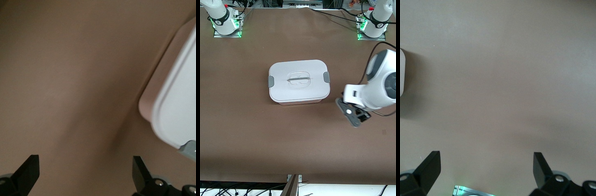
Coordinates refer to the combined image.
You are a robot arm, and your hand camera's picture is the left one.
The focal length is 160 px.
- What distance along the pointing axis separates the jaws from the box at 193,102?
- That'd be 0.127 m.
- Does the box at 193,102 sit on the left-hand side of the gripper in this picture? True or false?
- False
